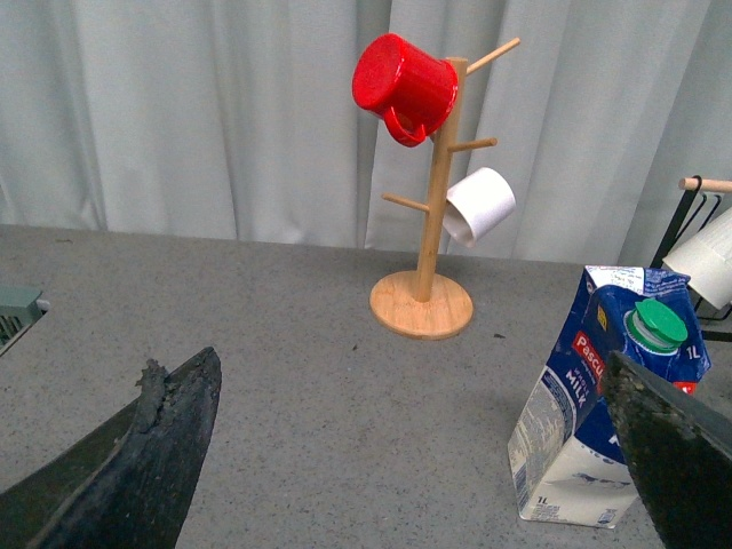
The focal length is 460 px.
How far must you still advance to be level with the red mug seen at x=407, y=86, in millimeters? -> 332mm.
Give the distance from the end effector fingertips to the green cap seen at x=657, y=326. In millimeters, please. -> 222mm.
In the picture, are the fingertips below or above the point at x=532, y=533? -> Above.
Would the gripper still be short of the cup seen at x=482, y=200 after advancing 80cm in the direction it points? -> No.
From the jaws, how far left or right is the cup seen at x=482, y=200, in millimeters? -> 120mm to the right.
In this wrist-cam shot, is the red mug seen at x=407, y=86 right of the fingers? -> Yes.
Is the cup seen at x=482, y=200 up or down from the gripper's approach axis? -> Down.
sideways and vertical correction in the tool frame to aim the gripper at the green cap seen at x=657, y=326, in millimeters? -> 158mm to the right, then 82mm down.
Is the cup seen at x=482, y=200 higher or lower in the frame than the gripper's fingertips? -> Higher.
